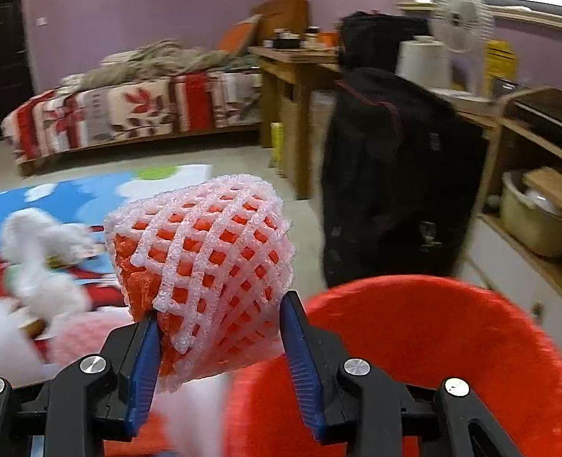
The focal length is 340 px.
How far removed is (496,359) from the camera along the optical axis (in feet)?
0.808

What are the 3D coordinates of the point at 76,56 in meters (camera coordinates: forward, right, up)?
(2.844, -2.130, 1.866)

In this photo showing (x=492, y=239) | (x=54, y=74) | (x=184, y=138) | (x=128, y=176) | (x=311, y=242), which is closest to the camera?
(x=128, y=176)

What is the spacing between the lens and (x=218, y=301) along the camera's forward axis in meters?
0.105

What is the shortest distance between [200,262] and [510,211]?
0.662m

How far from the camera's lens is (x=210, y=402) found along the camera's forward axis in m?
0.223

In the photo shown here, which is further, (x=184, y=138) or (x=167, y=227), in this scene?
(x=184, y=138)

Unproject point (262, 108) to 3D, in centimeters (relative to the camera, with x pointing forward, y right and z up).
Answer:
(218.6, -10.8, 79.9)

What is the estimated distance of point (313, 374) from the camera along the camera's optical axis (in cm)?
8.2

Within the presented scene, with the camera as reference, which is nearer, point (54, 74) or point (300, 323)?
point (300, 323)

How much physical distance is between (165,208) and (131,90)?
2.247 m

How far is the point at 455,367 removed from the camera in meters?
0.278

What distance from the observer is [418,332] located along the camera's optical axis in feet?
0.951

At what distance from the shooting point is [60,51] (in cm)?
275.5

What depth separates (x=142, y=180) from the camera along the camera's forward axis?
20.99 inches

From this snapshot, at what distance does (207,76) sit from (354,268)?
5.724ft

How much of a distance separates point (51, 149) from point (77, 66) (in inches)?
64.51

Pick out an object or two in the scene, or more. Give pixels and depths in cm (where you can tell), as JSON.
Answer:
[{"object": "yellow sign", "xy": [501, 59]}, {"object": "black bag", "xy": [397, 168], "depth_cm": 68.6}]
